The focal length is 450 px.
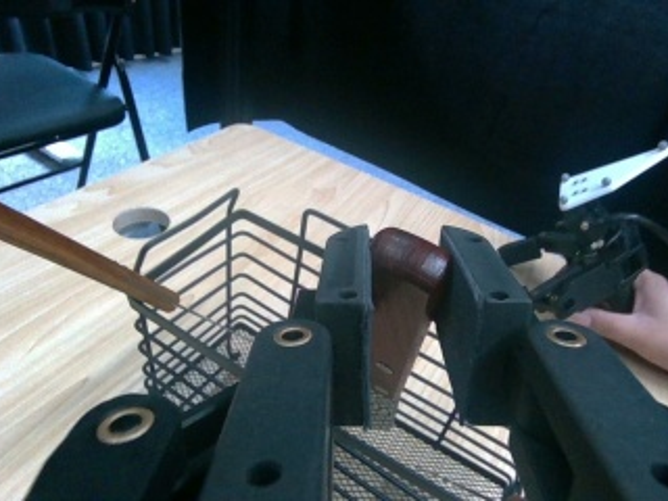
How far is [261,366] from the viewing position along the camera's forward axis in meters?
0.065

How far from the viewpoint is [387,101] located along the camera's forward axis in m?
1.365

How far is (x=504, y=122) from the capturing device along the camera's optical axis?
1.185 metres

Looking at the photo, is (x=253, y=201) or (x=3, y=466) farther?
(x=253, y=201)

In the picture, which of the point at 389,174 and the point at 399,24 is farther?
the point at 389,174

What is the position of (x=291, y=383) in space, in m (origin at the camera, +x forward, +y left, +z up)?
(0.061, 0.006, -0.018)

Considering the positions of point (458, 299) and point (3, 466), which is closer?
point (458, 299)

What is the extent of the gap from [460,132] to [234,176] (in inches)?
35.98

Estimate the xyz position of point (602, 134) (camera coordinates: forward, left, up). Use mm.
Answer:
(1061, -654, 283)

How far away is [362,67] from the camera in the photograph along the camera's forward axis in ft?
4.487

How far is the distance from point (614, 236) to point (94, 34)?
2.391m

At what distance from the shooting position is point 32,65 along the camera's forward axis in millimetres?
1090

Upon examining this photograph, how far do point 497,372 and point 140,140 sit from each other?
1216 millimetres

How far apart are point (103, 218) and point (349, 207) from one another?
245 mm

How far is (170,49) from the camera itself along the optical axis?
250.2cm

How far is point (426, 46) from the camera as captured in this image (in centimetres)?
123.1

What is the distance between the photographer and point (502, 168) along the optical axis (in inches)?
48.67

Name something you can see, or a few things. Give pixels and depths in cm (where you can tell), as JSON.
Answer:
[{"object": "brown wooden handle", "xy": [410, 282], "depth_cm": 9.6}, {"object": "basket", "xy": [234, 278]}]
